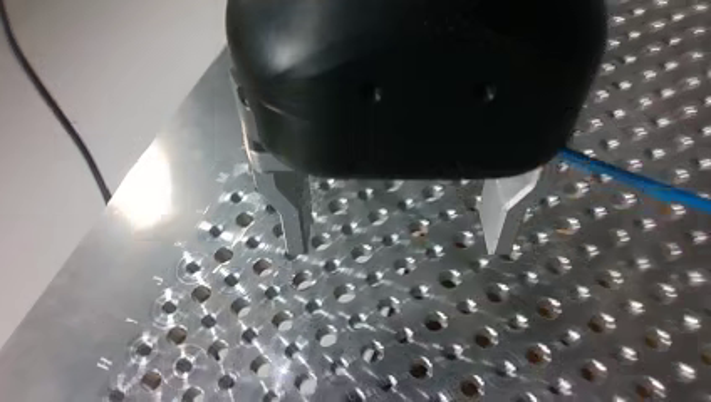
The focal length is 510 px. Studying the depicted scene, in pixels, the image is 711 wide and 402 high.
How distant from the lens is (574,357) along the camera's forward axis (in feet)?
0.635

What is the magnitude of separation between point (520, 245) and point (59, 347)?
0.202 metres

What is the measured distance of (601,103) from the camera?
10.00 inches

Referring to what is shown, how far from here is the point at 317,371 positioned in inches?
7.96

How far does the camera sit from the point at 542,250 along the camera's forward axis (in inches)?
8.52

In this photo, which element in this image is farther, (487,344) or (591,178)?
(591,178)

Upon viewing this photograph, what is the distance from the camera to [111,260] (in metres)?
0.238

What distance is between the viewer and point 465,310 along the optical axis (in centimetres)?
20.7

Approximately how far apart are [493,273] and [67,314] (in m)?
0.186

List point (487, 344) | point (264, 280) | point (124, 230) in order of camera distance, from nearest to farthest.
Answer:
point (487, 344), point (264, 280), point (124, 230)

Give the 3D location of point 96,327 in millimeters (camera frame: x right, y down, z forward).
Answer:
(-114, 48, 221)

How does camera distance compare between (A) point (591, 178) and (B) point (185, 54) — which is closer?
(A) point (591, 178)

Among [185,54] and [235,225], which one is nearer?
[235,225]

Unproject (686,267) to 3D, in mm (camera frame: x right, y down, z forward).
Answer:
(131, 20, 206)

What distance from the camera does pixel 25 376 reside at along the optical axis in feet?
0.698

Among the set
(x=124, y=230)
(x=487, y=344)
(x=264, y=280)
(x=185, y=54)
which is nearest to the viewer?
(x=487, y=344)

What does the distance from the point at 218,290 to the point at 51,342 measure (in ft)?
0.243

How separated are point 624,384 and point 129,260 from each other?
21.3 centimetres

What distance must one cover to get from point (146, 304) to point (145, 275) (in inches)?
0.56

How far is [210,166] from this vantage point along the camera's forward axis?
261mm

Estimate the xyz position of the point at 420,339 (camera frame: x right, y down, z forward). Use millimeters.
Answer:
(23, 49, 203)

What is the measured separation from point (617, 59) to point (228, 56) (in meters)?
0.216

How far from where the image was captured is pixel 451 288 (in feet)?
0.696
